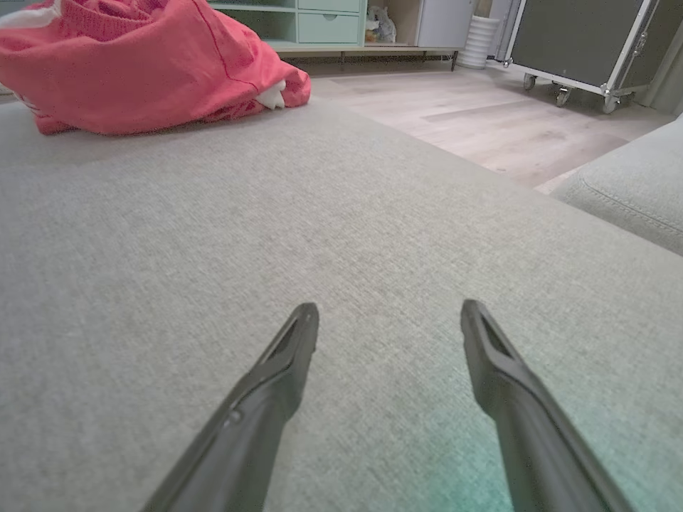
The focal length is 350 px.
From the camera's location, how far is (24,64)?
25.0 centimetres

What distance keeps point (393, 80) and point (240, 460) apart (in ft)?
8.410

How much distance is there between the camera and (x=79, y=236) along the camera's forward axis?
0.191 m

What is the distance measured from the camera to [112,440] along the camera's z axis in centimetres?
10.9

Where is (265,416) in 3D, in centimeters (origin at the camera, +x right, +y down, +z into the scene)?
(-1.6, 3.3, 7.3)

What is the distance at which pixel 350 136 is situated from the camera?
1.068 feet

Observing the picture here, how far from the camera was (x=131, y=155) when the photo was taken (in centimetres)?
26.9

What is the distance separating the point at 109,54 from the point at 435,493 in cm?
31.0

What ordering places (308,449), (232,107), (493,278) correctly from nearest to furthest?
(308,449)
(493,278)
(232,107)

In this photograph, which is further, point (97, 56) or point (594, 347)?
point (97, 56)

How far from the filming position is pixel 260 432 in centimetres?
7.0

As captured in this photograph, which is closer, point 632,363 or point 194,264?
point 632,363

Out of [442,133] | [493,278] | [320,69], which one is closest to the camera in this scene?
[493,278]

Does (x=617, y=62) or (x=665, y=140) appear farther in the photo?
(x=617, y=62)

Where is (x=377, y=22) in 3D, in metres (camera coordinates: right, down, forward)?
(0.241, -1.533, 2.396)

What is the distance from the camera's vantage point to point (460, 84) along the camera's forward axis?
239.4 cm

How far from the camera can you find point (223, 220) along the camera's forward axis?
20.0cm

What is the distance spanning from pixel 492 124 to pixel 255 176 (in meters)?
1.807

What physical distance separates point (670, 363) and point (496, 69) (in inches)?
140.03

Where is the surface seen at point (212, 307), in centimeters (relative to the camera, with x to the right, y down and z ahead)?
(-5.2, 2.1, 14.9)

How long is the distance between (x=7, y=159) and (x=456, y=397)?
1.101ft

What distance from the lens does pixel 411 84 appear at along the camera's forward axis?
226.7 centimetres

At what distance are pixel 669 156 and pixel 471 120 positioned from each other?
144.5 centimetres
